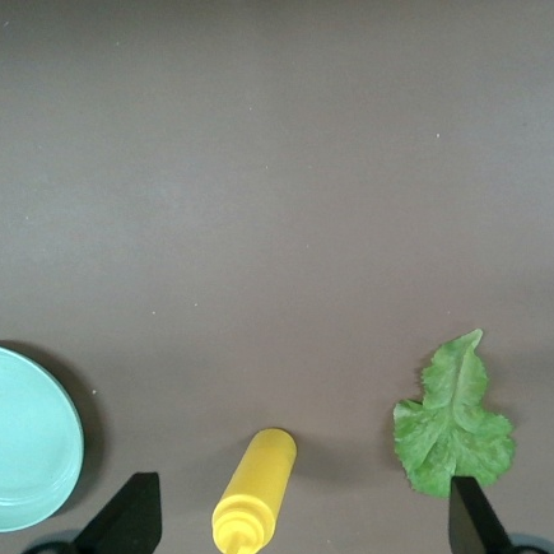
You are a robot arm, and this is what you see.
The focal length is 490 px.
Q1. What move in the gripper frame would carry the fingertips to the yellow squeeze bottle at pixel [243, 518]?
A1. left 5.8 cm, down 11.3 cm and forward 17.7 cm

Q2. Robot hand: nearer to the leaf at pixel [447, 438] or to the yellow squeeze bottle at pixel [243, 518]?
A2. the yellow squeeze bottle

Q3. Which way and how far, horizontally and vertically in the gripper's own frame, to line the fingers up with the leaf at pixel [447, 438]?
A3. right 11.6 cm and down 10.4 cm

